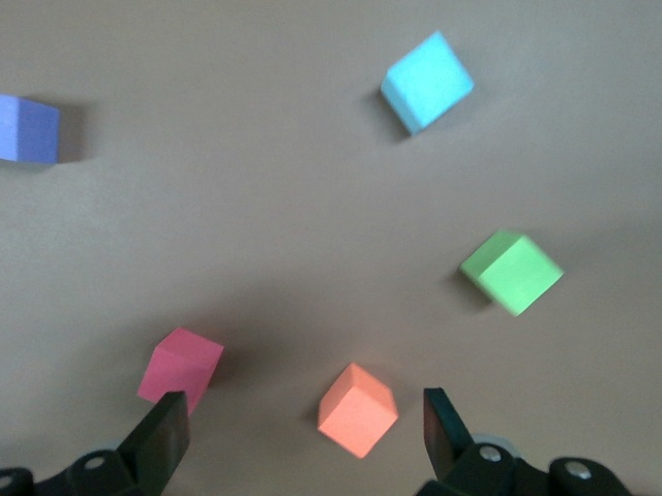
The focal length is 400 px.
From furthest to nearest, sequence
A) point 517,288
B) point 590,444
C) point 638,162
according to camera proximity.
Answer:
point 590,444
point 638,162
point 517,288

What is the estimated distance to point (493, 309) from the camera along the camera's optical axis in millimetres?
460

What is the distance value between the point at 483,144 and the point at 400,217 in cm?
11.8

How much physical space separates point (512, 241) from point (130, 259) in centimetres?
41.2

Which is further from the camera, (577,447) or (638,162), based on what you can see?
(577,447)

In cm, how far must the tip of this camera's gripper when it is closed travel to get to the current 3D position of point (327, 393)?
33.1

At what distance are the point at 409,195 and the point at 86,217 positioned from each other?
36.0cm

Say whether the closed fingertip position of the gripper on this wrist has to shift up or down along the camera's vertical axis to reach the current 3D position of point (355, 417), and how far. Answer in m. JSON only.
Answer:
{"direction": "down", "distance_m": 0.116}

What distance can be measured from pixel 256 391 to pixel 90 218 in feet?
0.90

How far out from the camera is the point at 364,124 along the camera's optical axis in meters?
0.43

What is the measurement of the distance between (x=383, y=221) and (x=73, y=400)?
427 mm

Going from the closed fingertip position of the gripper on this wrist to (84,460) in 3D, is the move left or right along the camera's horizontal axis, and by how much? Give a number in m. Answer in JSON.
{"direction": "left", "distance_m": 0.054}

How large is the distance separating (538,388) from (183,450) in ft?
1.48

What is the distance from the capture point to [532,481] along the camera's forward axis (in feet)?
0.33

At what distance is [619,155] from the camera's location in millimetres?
432

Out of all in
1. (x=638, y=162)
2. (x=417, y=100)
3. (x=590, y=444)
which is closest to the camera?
(x=417, y=100)

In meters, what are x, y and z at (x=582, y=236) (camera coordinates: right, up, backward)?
(0.280, 0.015, -0.446)

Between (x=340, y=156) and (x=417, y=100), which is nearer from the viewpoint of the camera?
(x=417, y=100)

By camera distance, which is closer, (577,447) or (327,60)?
(327,60)

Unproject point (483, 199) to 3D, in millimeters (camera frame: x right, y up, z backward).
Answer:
(165, 55, -440)

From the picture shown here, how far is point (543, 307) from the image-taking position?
0.46 m

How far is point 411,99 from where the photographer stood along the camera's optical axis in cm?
36.9

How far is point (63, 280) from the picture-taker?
0.46 metres

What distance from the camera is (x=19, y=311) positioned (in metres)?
0.46

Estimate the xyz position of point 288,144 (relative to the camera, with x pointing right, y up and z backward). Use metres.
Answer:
(-0.049, 0.114, -0.431)

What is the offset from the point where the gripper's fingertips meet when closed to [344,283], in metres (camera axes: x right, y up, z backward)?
(0.024, 0.021, -0.292)

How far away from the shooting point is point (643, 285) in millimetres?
455
